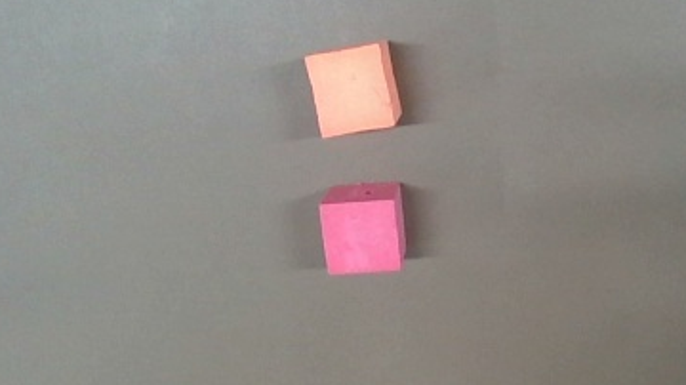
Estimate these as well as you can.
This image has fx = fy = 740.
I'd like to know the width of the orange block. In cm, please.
6.2
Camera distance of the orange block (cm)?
55.8
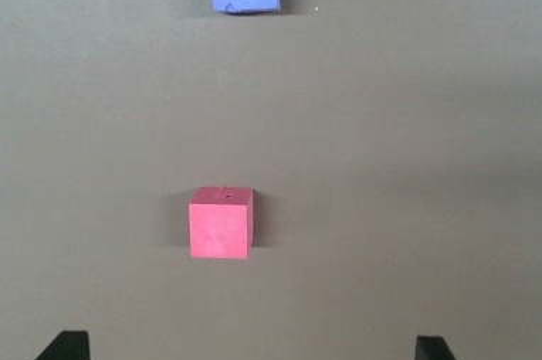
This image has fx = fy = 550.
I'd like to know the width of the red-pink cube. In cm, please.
6.4
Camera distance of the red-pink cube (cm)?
56.4
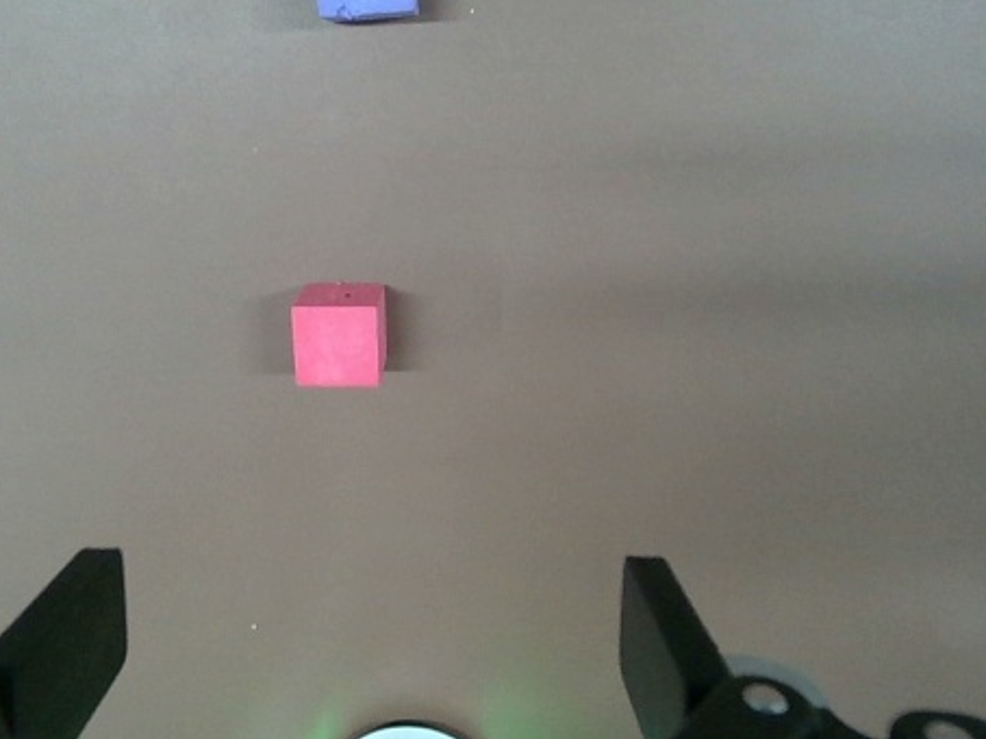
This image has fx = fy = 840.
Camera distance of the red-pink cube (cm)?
58.7
